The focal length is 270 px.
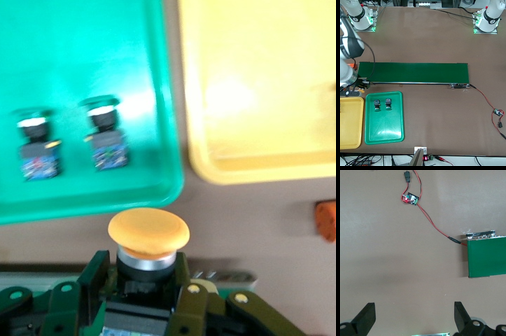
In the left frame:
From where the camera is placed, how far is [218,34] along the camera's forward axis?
29.7 cm

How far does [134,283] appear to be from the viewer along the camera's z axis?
0.129 m

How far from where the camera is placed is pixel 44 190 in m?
0.322

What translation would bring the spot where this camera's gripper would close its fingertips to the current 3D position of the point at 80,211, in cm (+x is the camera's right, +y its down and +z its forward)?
(-8.4, -1.1, 14.3)

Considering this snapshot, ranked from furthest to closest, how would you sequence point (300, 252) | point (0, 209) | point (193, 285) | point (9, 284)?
point (300, 252)
point (0, 209)
point (9, 284)
point (193, 285)

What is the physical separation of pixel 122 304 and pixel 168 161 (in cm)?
19.6

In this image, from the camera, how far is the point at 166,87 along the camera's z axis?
0.287 meters

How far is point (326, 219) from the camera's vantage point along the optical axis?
31.2 centimetres

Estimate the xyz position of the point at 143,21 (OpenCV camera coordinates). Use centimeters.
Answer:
(-2.7, -15.9, 29.3)

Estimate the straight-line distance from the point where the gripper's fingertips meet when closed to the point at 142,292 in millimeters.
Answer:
35

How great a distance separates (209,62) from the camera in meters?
0.302

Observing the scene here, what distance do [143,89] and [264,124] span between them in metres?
0.144

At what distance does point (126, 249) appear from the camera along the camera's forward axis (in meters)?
0.134

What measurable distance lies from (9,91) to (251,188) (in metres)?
0.305

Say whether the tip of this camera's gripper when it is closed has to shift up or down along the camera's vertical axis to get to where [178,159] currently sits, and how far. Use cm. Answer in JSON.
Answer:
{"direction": "up", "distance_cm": 7.0}

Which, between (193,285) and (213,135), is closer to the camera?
(193,285)

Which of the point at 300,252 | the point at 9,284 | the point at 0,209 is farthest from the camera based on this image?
the point at 300,252

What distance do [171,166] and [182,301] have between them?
204mm

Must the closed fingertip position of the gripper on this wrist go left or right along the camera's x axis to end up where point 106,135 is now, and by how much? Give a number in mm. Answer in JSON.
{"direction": "left", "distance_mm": 49}

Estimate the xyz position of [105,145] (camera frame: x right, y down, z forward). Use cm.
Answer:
(-6.7, -2.4, 28.7)

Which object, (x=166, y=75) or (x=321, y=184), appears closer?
(x=166, y=75)

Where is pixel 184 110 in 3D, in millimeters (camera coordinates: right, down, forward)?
(19, -65, 308)

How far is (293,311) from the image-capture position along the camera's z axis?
1.156 ft

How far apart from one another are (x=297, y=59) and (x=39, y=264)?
0.393 metres

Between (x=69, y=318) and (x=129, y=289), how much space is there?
0.043 metres

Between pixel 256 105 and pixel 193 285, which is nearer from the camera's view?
pixel 193 285

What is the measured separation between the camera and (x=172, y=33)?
0.295 m
